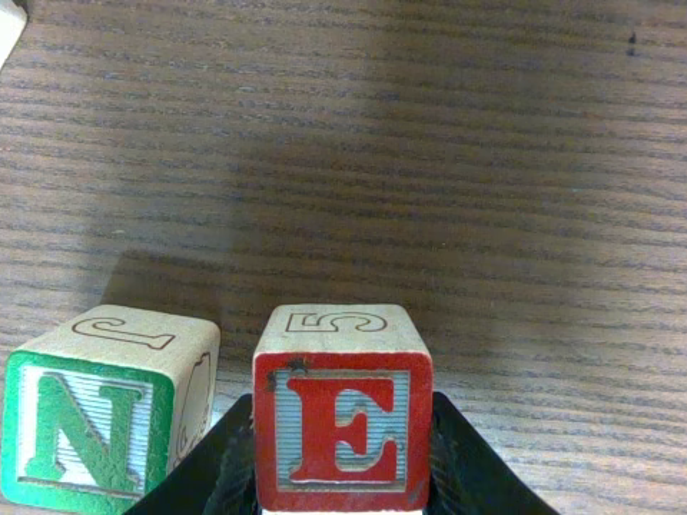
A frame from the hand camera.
Measured from the camera, point (291, 190) is 10.2 cm away.
The image puts point (503, 139) at a depth of 10.0 cm.
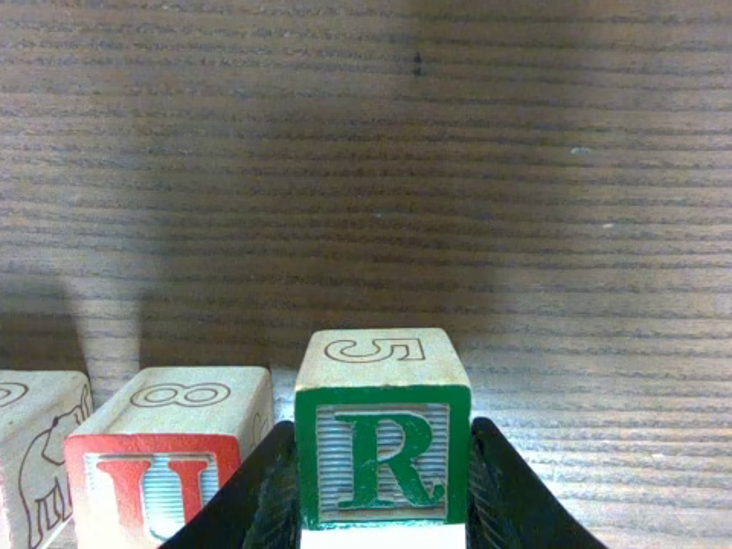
Measured from the camera, point (711, 452) is 11.9 cm away.
The image puts point (574, 89) at a depth of 10.2 cm.
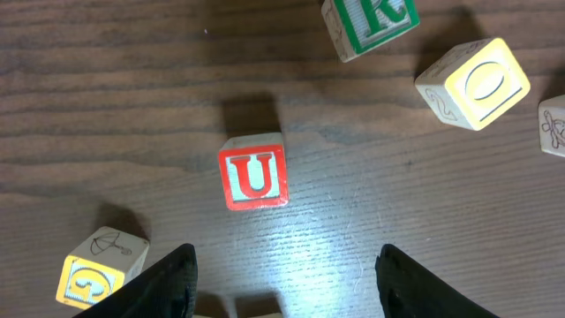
Measured from the camera, point (112, 18) is 14.2 cm away.
The image puts point (217, 85) at a depth of 15.1 cm.
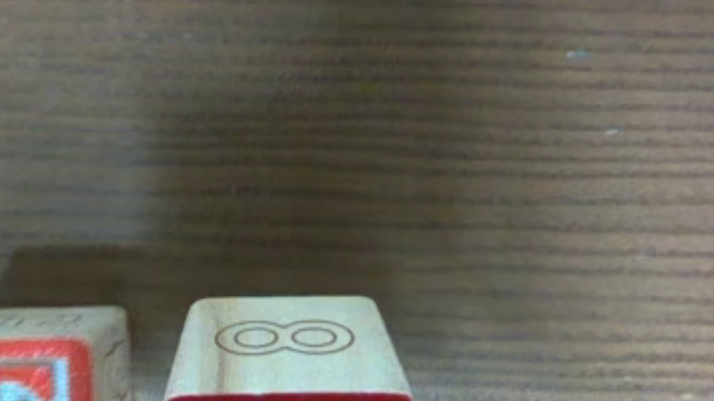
Measured from the camera, point (482, 367) is 13.9 cm away.
The image puts point (412, 233) at a depth of 13.7 cm.
